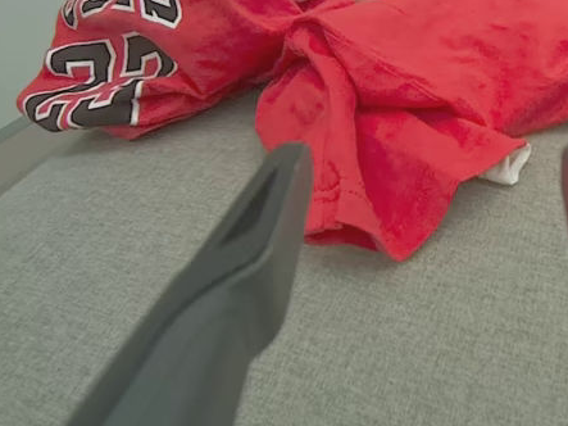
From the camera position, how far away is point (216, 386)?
0.077 metres

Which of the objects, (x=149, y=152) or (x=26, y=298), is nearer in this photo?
(x=26, y=298)

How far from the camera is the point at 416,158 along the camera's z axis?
0.261 metres

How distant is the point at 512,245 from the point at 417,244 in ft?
0.129

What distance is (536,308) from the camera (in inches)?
8.90

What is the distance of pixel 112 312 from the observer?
26.3cm

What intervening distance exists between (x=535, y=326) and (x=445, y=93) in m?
0.113

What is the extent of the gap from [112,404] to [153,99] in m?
0.281

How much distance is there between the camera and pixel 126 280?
27.3cm

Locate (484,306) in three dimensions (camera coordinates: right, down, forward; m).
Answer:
(0.074, 0.035, 0.231)

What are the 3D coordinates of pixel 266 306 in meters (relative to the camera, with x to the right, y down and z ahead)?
(-0.002, 0.012, 0.087)

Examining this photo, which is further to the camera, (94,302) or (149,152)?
(149,152)

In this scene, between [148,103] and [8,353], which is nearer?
[8,353]

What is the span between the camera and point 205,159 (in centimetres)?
32.2

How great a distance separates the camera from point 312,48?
11.20 inches

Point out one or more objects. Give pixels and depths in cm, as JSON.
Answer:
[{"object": "garment", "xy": [391, 59], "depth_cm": 28.3}]

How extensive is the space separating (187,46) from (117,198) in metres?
0.078

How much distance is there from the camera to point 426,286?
24.1cm
